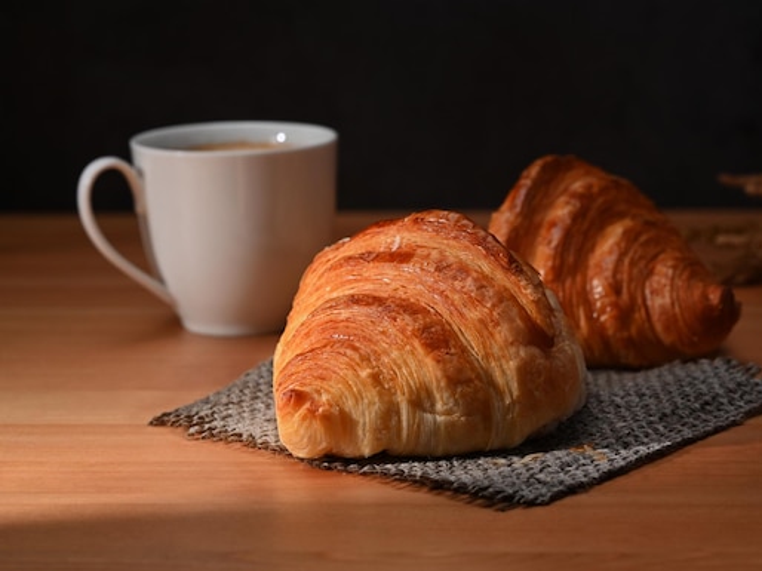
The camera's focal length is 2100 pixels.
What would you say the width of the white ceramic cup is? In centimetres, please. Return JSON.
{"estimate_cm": 8.8}
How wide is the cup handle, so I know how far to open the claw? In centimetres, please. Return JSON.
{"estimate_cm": 2.7}
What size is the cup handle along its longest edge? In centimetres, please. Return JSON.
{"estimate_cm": 7.0}
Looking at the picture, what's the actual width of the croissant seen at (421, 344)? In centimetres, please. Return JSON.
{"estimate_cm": 10.3}
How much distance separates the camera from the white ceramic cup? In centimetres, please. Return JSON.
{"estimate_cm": 86.2}
